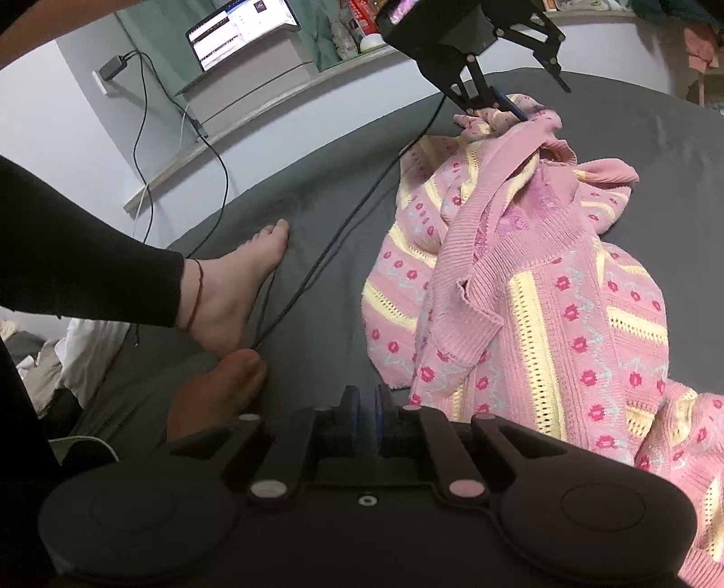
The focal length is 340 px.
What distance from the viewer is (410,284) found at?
23.7 centimetres

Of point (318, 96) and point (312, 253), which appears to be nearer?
point (312, 253)

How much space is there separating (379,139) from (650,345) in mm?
573

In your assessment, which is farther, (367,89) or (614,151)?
(367,89)

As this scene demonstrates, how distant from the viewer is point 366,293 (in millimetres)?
250

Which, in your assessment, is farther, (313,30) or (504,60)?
(313,30)

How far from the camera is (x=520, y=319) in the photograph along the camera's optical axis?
15.3 centimetres

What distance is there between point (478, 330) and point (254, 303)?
0.286 metres

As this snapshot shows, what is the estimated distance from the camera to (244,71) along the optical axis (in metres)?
0.608

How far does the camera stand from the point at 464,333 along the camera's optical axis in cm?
17.1

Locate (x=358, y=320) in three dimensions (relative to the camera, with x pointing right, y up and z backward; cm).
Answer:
(-0.9, -0.3, -28.5)

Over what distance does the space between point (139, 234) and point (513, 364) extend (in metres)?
0.936

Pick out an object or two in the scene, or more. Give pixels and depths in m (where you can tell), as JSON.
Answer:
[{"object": "black cable", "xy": [335, 239]}, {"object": "laptop", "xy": [239, 32]}, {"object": "dark grey bed sheet", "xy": [343, 190], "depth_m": 0.471}, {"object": "pink knitted cardigan", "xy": [534, 289], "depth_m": 0.155}]

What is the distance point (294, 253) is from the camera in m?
0.411

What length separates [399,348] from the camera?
217 millimetres

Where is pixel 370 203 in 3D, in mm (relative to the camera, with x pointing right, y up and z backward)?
(2, 142, -408)

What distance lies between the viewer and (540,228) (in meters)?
0.170

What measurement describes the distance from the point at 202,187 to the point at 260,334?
0.573 meters
